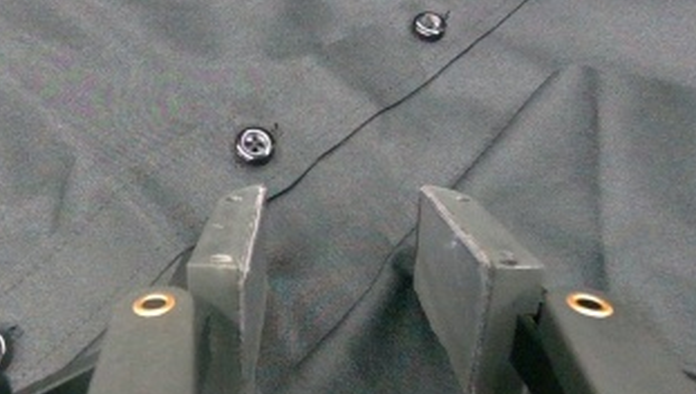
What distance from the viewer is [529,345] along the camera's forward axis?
0.222 feet

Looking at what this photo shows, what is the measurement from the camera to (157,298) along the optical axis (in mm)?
65

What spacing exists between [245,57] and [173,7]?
3.5 centimetres

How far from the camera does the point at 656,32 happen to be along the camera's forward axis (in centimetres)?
15.3

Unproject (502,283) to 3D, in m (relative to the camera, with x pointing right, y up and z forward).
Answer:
(0.021, -0.012, 0.068)

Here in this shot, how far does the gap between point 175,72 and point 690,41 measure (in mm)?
150

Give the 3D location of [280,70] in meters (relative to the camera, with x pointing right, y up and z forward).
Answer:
(-0.019, 0.036, 0.138)

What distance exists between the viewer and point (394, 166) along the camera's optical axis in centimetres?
12.4

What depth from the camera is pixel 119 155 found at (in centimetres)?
12.0

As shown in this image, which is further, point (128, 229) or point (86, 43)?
point (86, 43)

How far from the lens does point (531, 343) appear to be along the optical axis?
6.7cm

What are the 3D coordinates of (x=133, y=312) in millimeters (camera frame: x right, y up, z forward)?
(-28, -15, 61)

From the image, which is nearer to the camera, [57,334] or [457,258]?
[457,258]

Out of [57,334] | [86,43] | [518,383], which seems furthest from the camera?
[86,43]

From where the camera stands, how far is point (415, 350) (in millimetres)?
101

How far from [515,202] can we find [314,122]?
5.3cm

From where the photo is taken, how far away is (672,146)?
0.426 ft

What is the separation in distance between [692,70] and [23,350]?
18.4 cm

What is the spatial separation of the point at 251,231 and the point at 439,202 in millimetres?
32

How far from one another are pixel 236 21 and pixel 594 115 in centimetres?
10.7

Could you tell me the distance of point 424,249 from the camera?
90 mm

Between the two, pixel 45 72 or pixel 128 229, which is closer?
pixel 128 229

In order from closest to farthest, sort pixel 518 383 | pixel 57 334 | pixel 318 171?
pixel 518 383 < pixel 57 334 < pixel 318 171
